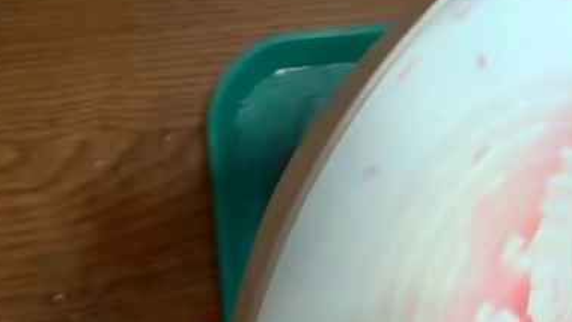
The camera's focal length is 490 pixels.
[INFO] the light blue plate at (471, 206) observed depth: 115 millimetres
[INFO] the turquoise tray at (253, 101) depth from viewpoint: 267 millimetres
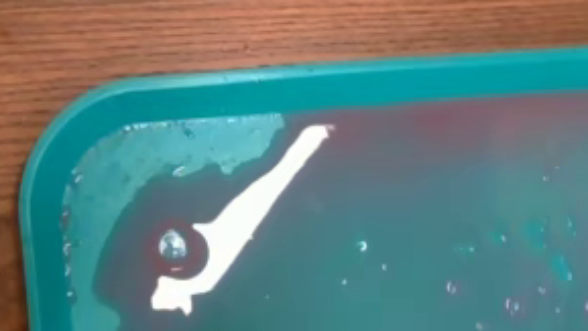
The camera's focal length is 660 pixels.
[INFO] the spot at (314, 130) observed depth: 275 millimetres
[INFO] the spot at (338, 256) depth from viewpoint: 271 millimetres
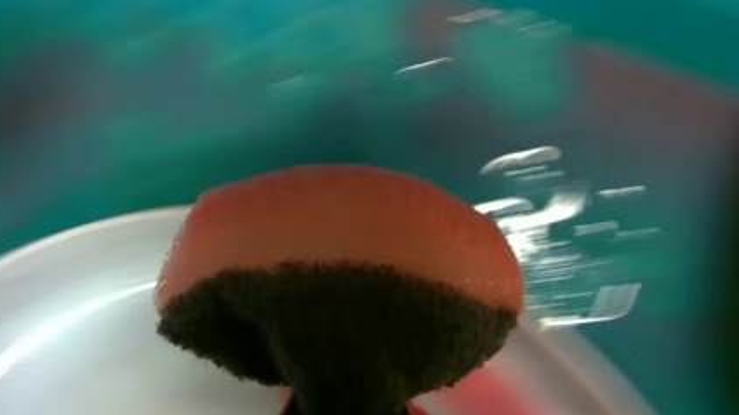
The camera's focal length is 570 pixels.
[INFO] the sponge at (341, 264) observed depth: 70 millimetres
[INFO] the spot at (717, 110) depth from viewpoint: 127 millimetres
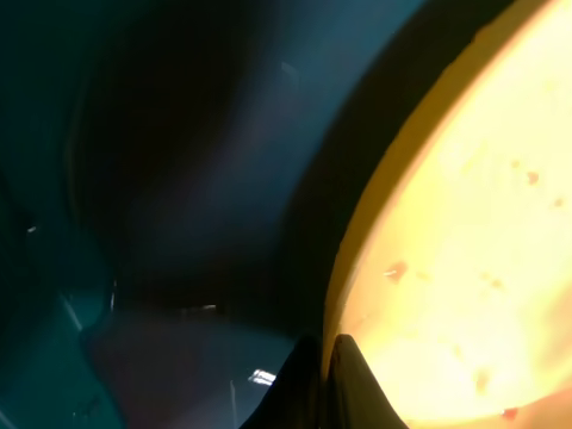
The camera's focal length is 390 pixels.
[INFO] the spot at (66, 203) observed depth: 73 millimetres
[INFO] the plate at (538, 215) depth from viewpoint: 88 millimetres
